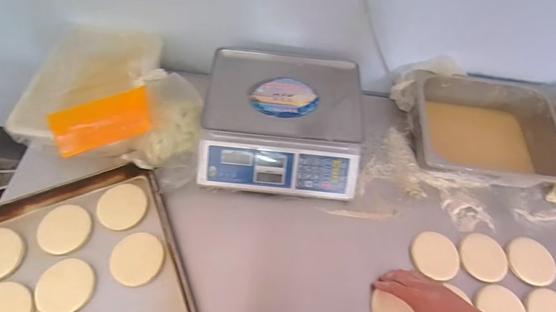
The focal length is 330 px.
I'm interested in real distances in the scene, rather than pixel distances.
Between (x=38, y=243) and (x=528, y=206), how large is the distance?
3.449ft

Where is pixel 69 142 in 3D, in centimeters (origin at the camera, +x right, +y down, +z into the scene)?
(-40.1, -2.6, 63.4)

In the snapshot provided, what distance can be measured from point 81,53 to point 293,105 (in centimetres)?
50.3

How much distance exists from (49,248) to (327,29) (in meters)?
0.739

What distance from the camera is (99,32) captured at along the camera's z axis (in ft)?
2.498

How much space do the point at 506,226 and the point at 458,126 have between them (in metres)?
0.277

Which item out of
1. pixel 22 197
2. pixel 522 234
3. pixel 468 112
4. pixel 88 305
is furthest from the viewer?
pixel 468 112

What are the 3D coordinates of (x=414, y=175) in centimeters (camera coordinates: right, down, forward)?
(32.1, 4.5, 77.3)

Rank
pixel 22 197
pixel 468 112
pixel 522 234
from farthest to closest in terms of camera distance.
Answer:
pixel 468 112, pixel 522 234, pixel 22 197

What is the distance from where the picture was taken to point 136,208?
2.224 feet

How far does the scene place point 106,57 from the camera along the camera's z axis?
774mm

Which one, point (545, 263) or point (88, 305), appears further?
point (545, 263)

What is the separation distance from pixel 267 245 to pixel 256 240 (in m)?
0.029

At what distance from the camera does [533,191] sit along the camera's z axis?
78.1 centimetres

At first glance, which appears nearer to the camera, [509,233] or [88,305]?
[88,305]

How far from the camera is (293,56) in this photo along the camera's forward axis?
0.825 m

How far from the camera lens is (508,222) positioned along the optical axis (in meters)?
0.751

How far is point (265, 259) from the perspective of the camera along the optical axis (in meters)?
0.731

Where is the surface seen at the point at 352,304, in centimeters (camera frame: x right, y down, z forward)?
(16.0, 31.7, 70.3)

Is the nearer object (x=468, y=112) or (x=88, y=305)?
(x=88, y=305)

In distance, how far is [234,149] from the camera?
0.678m

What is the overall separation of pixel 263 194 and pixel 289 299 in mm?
238

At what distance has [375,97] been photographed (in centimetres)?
86.5
